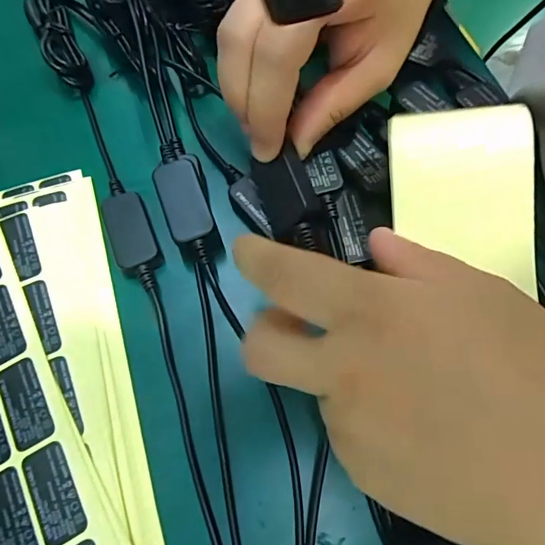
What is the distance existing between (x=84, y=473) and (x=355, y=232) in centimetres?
16.1

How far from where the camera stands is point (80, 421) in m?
0.185

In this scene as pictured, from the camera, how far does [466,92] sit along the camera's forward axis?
0.235 m

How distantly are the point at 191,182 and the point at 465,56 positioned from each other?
6.91 inches

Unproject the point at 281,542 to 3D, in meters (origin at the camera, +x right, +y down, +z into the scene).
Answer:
(0.005, 0.156, 0.244)

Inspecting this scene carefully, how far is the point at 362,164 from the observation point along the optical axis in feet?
0.725

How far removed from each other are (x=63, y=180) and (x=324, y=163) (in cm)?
14.5

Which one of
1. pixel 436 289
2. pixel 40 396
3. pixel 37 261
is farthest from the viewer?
pixel 37 261

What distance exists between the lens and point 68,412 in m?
0.185

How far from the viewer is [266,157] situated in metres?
0.183

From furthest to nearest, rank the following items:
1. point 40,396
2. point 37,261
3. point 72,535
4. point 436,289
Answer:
point 37,261, point 40,396, point 72,535, point 436,289

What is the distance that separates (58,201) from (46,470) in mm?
133

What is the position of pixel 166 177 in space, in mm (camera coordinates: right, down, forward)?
(-53, -47, 209)

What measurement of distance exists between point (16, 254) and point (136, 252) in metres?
0.062

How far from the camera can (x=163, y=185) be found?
208 millimetres

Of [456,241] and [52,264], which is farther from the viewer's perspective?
[52,264]

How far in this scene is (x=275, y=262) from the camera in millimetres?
135

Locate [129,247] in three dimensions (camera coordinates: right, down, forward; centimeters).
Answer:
(-7.1, -1.2, 20.8)

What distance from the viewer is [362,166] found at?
220 mm

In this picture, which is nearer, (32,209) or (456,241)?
(456,241)

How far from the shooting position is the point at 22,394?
0.188m

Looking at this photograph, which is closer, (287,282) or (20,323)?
(287,282)

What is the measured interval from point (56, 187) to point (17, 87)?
0.302ft
